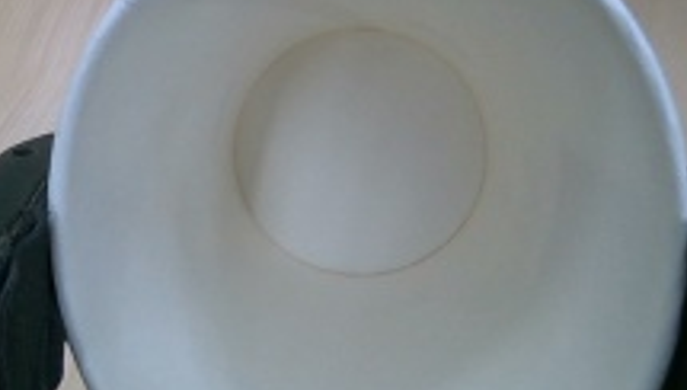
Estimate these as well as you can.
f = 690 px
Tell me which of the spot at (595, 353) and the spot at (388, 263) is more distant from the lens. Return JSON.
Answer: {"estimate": "spot at (388, 263)"}
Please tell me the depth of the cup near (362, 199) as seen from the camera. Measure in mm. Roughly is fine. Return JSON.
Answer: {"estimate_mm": 125}
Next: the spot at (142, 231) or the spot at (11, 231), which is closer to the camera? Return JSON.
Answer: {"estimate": "spot at (11, 231)"}
